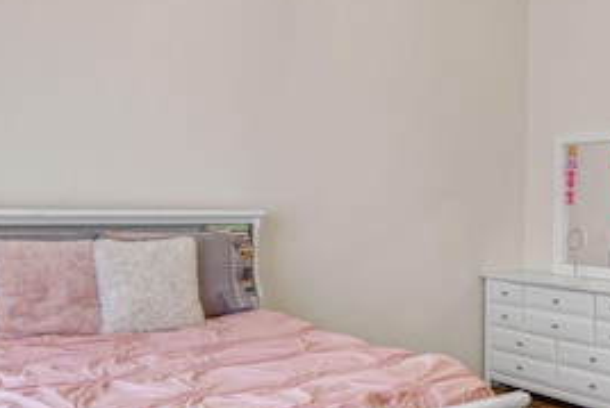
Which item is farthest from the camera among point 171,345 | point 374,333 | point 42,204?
point 374,333

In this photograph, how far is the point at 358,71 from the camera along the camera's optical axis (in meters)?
4.40

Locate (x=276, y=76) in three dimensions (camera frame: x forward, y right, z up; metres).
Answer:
(4.14, -0.12, 0.66)

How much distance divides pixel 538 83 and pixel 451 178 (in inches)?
36.9

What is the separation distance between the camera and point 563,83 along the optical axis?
15.6 feet

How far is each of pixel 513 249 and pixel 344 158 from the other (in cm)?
144

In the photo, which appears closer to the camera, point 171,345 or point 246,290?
point 171,345

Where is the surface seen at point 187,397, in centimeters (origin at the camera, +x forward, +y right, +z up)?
(206, -29, -50)

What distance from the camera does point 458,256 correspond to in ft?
15.6

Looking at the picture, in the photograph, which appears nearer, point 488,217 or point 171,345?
point 171,345

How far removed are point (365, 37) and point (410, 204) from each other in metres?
0.99

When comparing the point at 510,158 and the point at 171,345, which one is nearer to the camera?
the point at 171,345

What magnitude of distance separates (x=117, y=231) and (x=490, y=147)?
2.43 m

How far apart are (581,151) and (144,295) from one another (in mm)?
2829

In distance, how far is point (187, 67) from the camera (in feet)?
12.8

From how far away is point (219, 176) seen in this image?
13.0 feet

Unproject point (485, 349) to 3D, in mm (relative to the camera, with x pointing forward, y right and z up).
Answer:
(4820, 1171, -945)

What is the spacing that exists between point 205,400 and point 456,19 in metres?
3.41

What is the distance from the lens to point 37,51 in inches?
141

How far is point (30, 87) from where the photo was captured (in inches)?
141

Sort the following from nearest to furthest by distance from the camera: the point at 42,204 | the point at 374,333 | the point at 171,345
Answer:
1. the point at 171,345
2. the point at 42,204
3. the point at 374,333

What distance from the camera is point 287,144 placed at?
13.7ft

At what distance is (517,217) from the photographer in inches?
197
